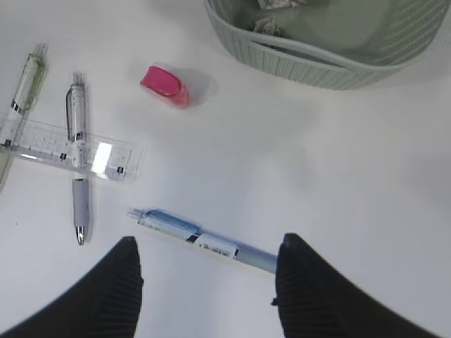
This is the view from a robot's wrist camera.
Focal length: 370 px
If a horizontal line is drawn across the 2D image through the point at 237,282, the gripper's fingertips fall above it.
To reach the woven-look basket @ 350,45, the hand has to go right.
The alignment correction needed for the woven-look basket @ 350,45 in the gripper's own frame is 12.4cm to the right and 3.7cm up.
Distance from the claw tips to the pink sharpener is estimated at 19.6cm.
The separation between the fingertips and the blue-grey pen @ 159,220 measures 18.8cm.
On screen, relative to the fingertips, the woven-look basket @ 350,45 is higher.
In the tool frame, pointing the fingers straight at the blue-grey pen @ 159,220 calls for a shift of 3.5cm to the left and 9.1cm down.
